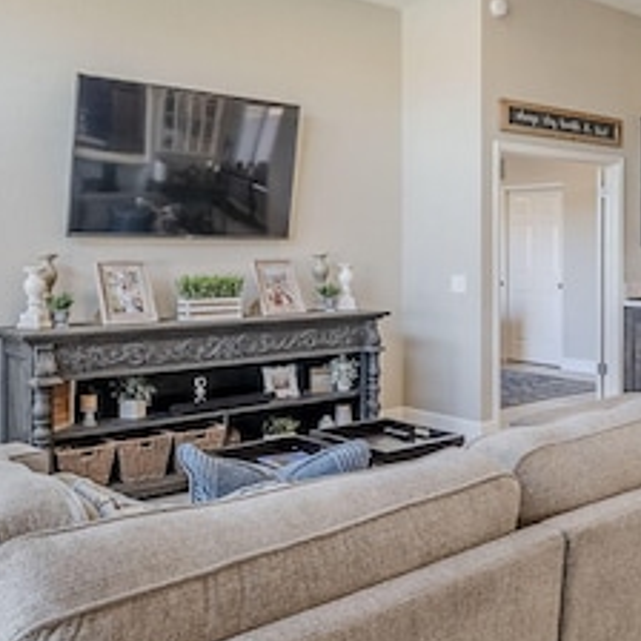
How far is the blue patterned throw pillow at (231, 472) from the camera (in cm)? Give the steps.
Edges: (175, 452), (274, 480)
True size ≈ 22.0 cm
Size in the image = √((274 - 175)² + (480 - 452)²) = 103 px
Focal length ≈ 850 px
Depth = focal length · true size / size in the image = 850 · 22.0 / 103 = 181.6 cm
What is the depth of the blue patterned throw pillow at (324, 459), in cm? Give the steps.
Edges: (277, 472), (372, 452)
True size ≈ 21.6 cm
Size in the image = √((372 - 277)² + (472 - 452)²) = 97 px
Depth = focal length · true size / size in the image = 850 · 21.6 / 97 = 189.3 cm
